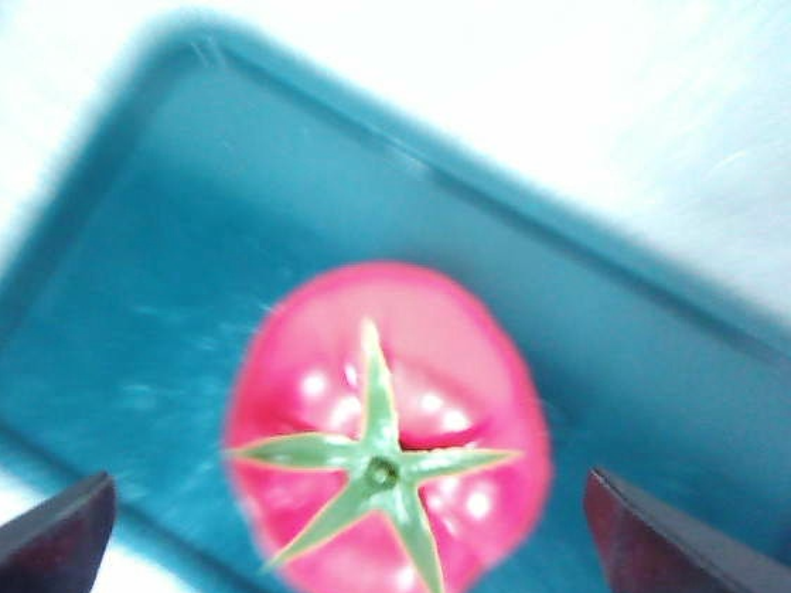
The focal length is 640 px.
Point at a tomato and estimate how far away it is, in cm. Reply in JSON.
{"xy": [387, 439], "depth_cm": 13.1}
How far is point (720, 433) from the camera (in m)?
0.189
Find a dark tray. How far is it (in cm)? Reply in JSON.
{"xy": [235, 176], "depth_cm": 20.4}
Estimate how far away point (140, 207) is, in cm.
20.5
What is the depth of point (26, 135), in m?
0.211
